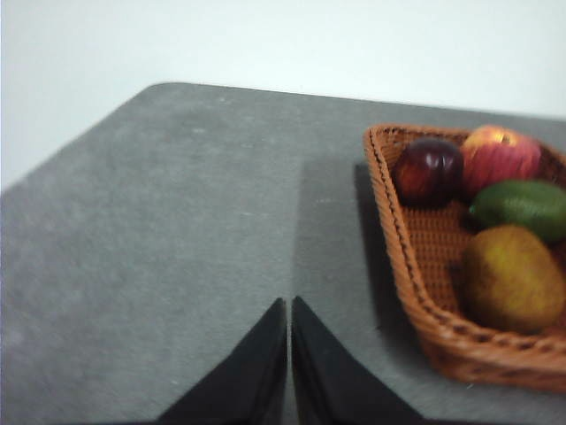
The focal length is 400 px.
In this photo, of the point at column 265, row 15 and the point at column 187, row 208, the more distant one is the point at column 265, row 15.
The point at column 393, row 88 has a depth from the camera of 0.690 meters.
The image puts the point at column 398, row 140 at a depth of 0.419 meters.
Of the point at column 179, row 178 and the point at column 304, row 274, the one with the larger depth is the point at column 179, row 178.
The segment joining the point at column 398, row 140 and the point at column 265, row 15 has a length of 0.356 meters.
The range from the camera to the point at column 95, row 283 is 0.283 meters.
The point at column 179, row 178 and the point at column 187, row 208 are 0.059 meters apart.
